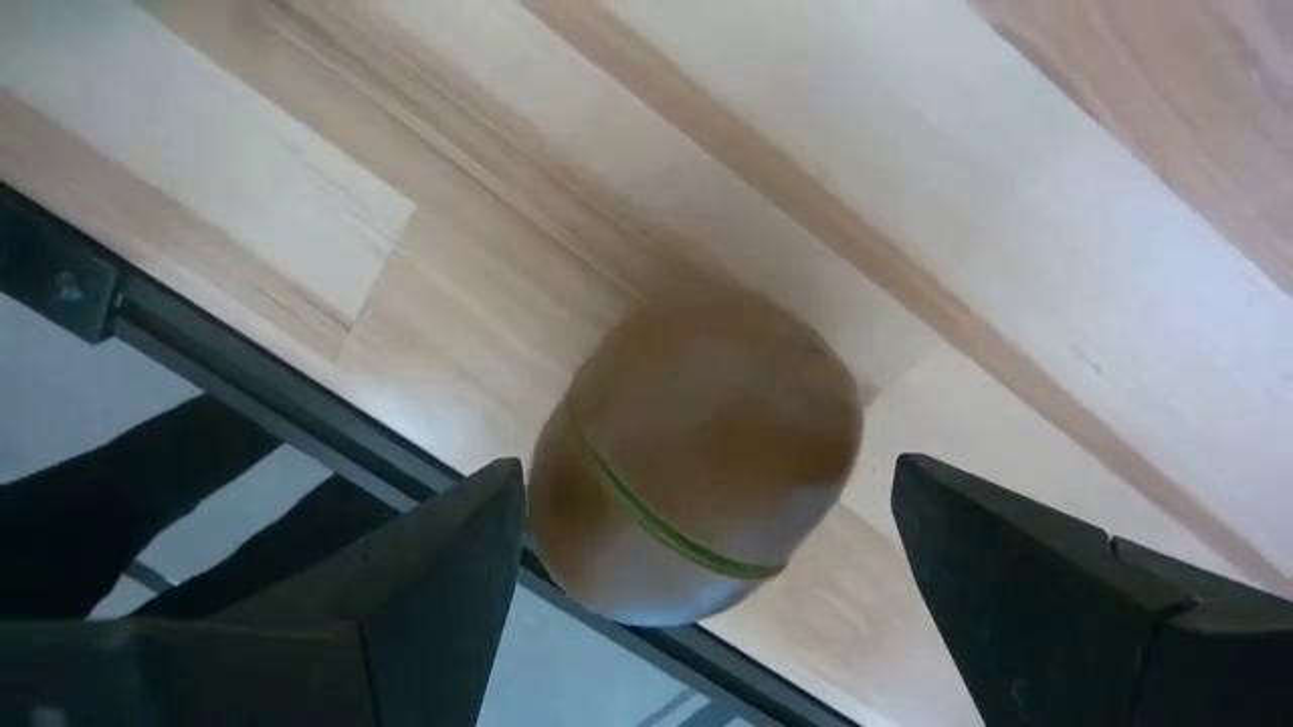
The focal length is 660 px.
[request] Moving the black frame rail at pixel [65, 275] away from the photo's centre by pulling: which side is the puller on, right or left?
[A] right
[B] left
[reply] B
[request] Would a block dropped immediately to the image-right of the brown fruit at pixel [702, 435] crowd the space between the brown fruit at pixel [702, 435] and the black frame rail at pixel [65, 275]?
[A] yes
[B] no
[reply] B
